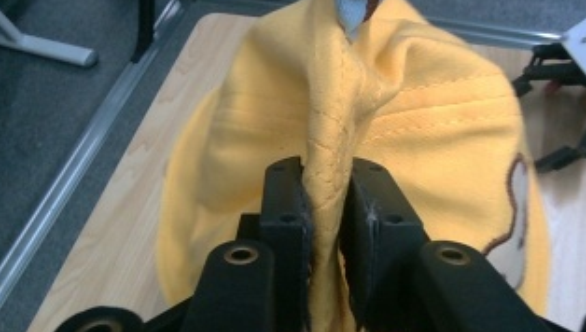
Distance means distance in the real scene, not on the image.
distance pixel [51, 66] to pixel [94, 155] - 0.5 m
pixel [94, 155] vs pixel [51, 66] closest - pixel [94, 155]
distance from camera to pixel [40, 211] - 1.2 m
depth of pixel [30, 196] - 1.2 m
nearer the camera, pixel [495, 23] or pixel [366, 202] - pixel [366, 202]
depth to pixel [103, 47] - 1.5 m
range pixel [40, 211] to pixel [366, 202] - 1.3 m
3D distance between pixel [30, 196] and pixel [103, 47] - 0.6 m
